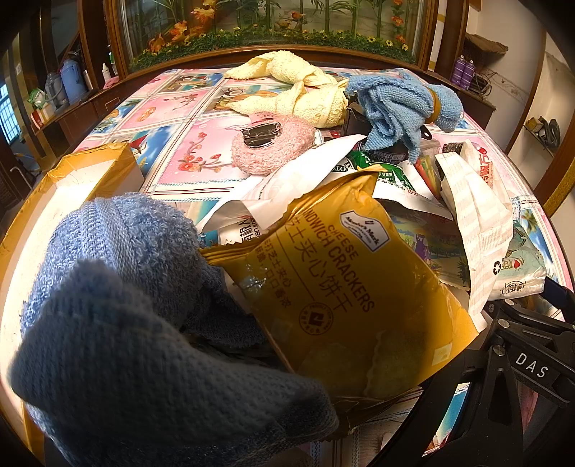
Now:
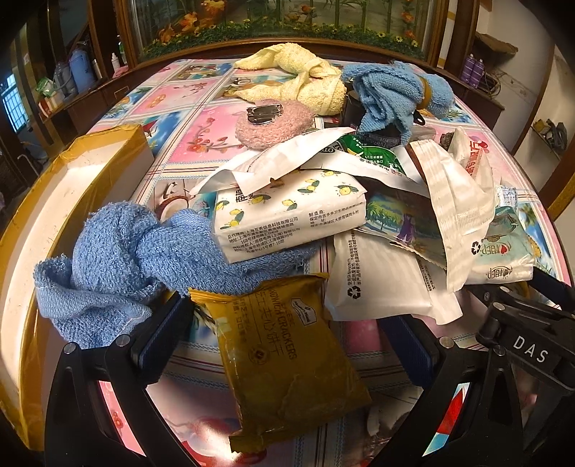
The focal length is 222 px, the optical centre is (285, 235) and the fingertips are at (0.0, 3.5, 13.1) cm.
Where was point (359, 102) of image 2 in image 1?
[364, 116]
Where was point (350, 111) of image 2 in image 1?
[354, 126]
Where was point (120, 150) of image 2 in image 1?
[108, 171]
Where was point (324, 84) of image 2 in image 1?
[321, 95]
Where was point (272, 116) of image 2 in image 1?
[271, 137]
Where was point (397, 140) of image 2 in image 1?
[403, 157]
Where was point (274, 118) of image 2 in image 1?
[274, 139]
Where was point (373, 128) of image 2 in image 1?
[381, 146]
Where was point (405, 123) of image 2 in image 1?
[414, 139]
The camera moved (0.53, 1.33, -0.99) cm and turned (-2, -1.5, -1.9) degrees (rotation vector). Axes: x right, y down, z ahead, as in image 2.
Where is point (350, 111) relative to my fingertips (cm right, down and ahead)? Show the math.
Same point in image 1: (354, 126)
Lens distortion: too large to triangulate
Estimated depth ≈ 14.5 cm
Right of the camera ≈ 5.0 cm
Down from the camera ≈ -9.4 cm
Offset = (right, down, depth) - fingertips = (5.0, -9.4, 14.5) - (0.0, 3.5, 13.1) = (5.0, -12.9, 1.4) cm
Between the fingers? no
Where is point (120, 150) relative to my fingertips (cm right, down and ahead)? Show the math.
Same point in image 1: (108, 171)
Lens distortion: too large to triangulate
Estimated depth ≈ 13.2 cm
Right of the camera ≈ -13.1 cm
Down from the camera ≈ -6.8 cm
Offset = (right, down, depth) - fingertips = (-13.1, -6.8, 13.2) - (0.0, 3.5, 13.1) = (-13.1, -10.3, 0.1) cm
Between the fingers? no
